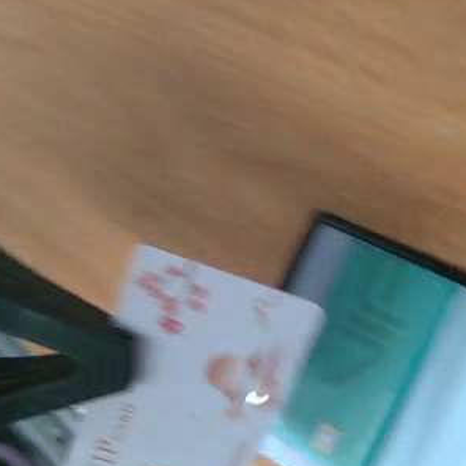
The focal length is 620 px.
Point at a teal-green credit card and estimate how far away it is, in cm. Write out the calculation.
Location: (381, 301)
Edges: (301, 453), (402, 260)
Span in pixels = √((402 - 301)² + (453 - 260)²) = 218 px
Actual span ≈ 8.4 cm
Depth = focal length · actual span / span in pixels = 620 · 8.4 / 218 = 23.9 cm
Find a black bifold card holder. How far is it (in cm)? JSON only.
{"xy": [427, 356], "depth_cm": 22.1}
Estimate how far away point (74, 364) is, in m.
0.170
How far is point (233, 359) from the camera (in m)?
0.170
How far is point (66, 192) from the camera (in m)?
0.362
